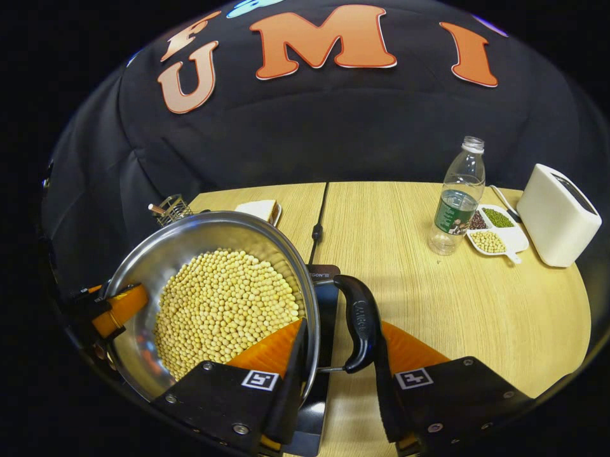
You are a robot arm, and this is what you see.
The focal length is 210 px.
Query: Which one is closer up, the wooden table at (466, 304) or the divided bean tray at (495, 231)? Answer in a sentence.
Result: Between the wooden table at (466, 304) and the divided bean tray at (495, 231), the one that comes first in depth is the wooden table.
Query: Guess how far the plastic bottle at (457, 196) is from the lens. Use cm. Answer in a sentence.
Result: The distance between the lens and the plastic bottle at (457, 196) is 23.3 centimetres.
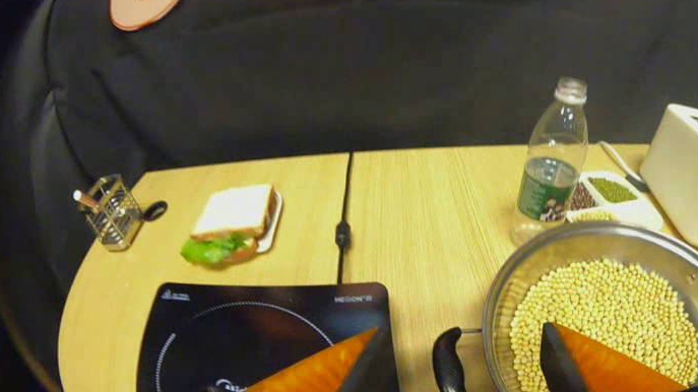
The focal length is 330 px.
Query: Which one is closer up, the cooktop at (255, 326) or point (470, 131)? Answer in a sentence.
Result: Between the cooktop at (255, 326) and point (470, 131), the one that comes first in depth is the cooktop at (255, 326).
Query: Guess how far the pot at (617, 326) is from the lens. Use cm. Answer in a sentence.
Result: The distance between the lens and the pot at (617, 326) is 20.9 centimetres.
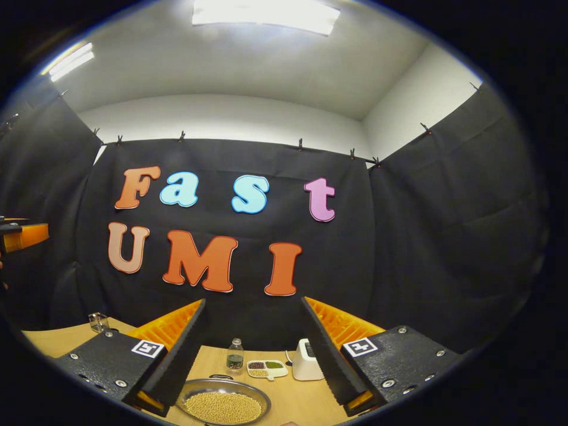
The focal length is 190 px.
Query: Which one is closer up, point (393, 126) or point (225, 206)? Answer in a sentence.
Result: Between point (393, 126) and point (225, 206), the one that comes first in depth is point (225, 206).
Query: Guess how far the small bottle at (234, 353) is from the lens. Use cm. Answer in a sentence.
Result: The distance between the lens and the small bottle at (234, 353) is 43.7 centimetres.
